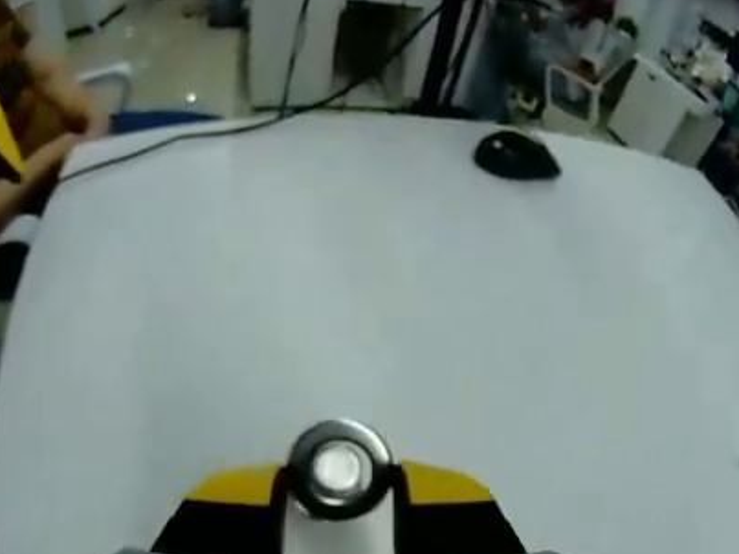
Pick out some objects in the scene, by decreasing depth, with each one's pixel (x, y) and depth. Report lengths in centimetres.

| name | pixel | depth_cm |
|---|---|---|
| white chair | [573, 101] | 141.0 |
| white chair | [116, 72] | 73.7 |
| black computer mouse | [508, 155] | 34.3 |

